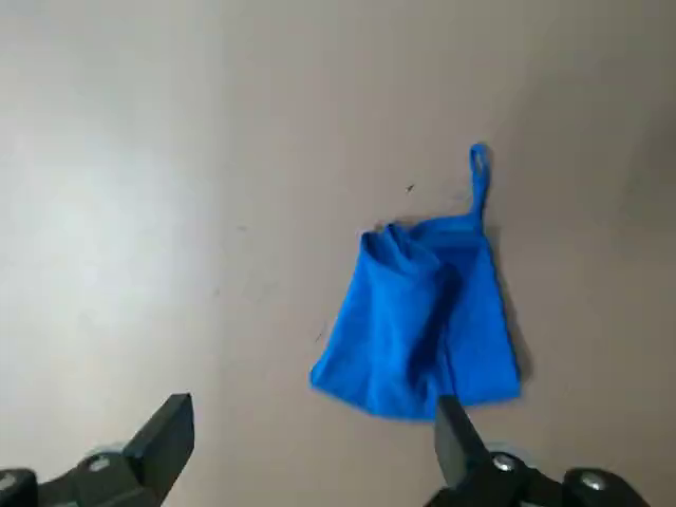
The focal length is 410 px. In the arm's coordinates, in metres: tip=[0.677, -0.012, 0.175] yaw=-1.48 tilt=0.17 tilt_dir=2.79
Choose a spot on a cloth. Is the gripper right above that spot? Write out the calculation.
Cloth: pixel (418, 335)
Where the gripper would land: (344, 269)
Gap right in the picture ≈ 0.057 m
Gap up in the picture ≈ -0.048 m
Picture right, in the arm's axes = (cos(yaw), sin(yaw)) = (cos(-1.48), sin(-1.48)) = (0.091, -0.996)
Picture up, in the arm's axes = (-sin(yaw), cos(yaw)) = (0.996, 0.091)
Move = gap right · picture right + gap up · picture up = 0.057 · (0.091, -0.996) + (-0.048) · (0.996, 0.091) = (-0.043, -0.061) m
Target = tip + move = (0.677, -0.012) + (-0.043, -0.061) = (0.634, -0.073) m
Length of the move = √((-0.043)² + (-0.061)²) = 0.075 m
Lined up (within 0.02 m)? 0.075 ≥ 0.02, so no
